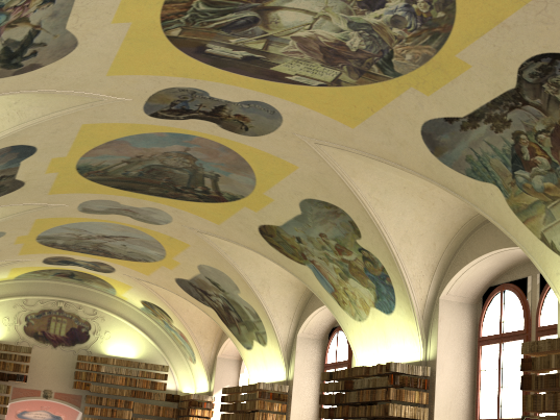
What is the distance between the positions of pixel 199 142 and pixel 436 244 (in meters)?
5.14

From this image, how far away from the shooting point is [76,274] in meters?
32.6

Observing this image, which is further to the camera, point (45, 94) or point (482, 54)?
point (45, 94)

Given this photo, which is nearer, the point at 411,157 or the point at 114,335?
the point at 411,157

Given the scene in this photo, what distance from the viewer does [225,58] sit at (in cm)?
1407

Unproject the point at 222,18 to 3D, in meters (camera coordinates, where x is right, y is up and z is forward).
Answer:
(-0.79, 2.64, 12.71)

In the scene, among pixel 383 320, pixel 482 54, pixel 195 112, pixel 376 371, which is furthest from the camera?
pixel 383 320

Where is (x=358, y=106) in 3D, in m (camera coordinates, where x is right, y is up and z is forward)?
(1.24, 1.65, 14.93)

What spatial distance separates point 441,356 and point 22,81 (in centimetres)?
1007

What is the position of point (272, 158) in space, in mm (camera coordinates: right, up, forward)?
(-147, 988, 17925)

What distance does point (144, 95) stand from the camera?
15480mm

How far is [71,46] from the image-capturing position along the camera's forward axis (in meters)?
12.8

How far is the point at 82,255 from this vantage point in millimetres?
29306

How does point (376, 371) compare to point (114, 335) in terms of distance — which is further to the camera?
point (114, 335)

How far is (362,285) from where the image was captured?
20.5 m

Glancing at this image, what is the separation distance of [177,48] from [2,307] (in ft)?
72.4

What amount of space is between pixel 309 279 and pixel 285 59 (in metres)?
9.36

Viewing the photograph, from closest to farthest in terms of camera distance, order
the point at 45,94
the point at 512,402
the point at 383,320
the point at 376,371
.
the point at 45,94 < the point at 512,402 < the point at 376,371 < the point at 383,320

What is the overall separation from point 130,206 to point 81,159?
4196mm

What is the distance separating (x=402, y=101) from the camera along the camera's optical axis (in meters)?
14.3

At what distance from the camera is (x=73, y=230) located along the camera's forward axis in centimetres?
2581

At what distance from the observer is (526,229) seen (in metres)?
15.0

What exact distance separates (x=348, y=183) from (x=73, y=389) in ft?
63.6
